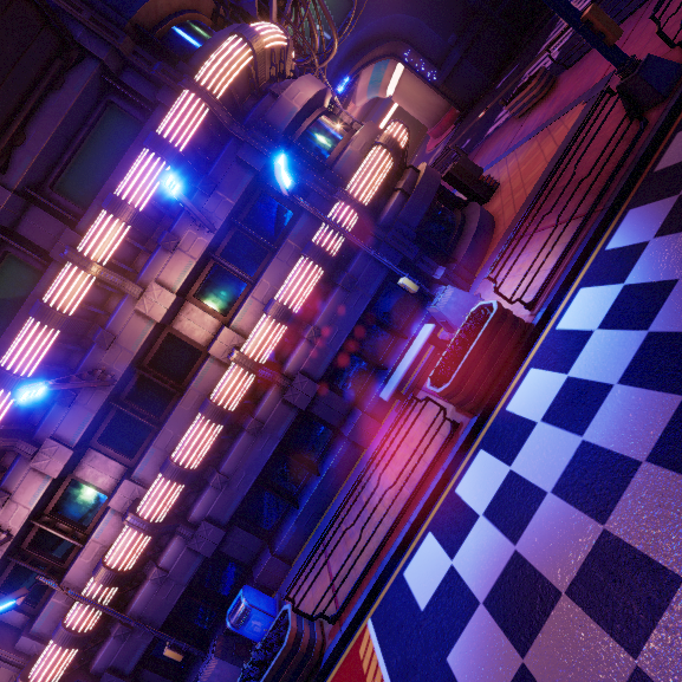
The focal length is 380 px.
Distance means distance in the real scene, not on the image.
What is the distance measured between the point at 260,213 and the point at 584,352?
9095 millimetres

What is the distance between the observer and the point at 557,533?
16.3 ft

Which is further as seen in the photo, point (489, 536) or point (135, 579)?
point (135, 579)

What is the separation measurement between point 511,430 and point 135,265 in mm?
10081

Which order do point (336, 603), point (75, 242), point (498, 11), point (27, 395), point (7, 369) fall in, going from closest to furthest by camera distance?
point (27, 395), point (336, 603), point (7, 369), point (75, 242), point (498, 11)

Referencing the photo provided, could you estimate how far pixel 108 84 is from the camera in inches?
401

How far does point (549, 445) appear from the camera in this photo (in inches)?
233

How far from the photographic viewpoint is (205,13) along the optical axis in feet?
40.2

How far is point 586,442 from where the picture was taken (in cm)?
537

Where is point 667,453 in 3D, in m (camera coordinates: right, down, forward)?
(3.73, 1.29, 4.40)

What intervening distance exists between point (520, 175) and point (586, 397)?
34.2 feet

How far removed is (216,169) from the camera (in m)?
10.4

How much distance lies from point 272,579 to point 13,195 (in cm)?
1262

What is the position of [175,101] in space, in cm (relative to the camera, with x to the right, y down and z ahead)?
(-441, -638, 1001)

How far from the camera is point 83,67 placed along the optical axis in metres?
9.72

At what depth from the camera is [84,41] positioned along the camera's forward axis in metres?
9.58

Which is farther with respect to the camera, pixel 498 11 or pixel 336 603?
pixel 498 11

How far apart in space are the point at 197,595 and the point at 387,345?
9.60 meters

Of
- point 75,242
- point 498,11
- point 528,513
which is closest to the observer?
point 528,513

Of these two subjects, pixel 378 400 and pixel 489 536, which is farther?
pixel 378 400

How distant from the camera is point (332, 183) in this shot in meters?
10.8

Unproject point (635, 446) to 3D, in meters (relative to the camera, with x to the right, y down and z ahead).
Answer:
(3.64, 1.30, 4.76)

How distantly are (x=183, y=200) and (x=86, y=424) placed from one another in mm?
6646
